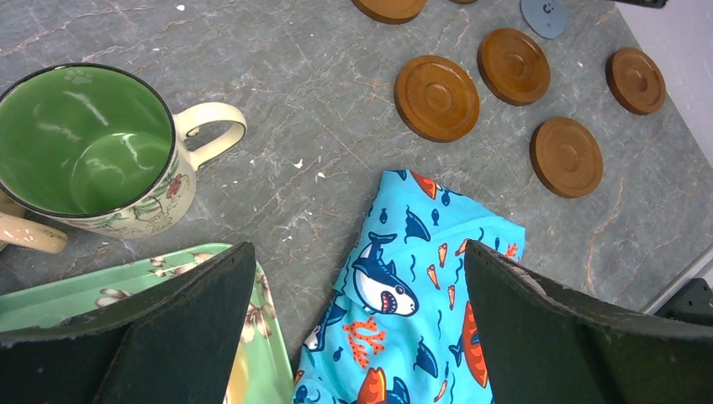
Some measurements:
Which word, right or left, makes 'the green-lined mug is not to the ___ of the gripper' true from the camera's view?
[A] right
[B] left
A
Pulling the ringed brown wooden coaster seen at 565,153 to centre it in the picture: is the leading edge its left or right side?
[A] right
[B] left
B
Which half of the photo should I crop off to remove the green-lined mug, left or right?
[A] right
[B] left
B
